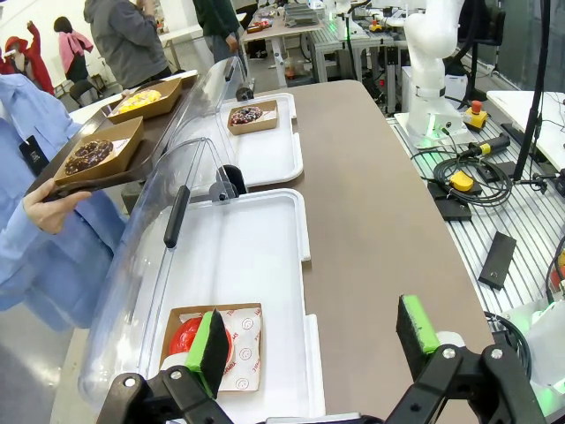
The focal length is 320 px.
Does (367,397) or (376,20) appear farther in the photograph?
(376,20)

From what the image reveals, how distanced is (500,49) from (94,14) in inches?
156.63

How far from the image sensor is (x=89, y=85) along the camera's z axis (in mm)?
3057

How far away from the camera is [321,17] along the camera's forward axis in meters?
2.191

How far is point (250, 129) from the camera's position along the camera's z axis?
0.845m

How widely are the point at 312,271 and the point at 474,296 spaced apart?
0.262m

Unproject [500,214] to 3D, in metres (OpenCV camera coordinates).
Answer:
(0.559, -0.005, 0.686)

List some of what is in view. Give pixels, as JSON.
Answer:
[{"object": "red donut", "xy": [187, 336]}]

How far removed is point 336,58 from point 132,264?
312.4 centimetres

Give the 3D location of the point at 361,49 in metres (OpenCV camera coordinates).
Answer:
(0.623, -1.301, 2.205)

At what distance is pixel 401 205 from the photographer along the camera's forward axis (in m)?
0.578

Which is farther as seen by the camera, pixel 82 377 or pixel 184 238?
pixel 184 238

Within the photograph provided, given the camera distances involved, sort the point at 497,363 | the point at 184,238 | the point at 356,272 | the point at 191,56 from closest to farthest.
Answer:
the point at 497,363, the point at 356,272, the point at 184,238, the point at 191,56

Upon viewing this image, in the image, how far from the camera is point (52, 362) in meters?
1.358

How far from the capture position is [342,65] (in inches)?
109.07

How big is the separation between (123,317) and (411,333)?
27.9 cm

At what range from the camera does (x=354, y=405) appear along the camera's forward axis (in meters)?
0.345

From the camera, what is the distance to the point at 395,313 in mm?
428
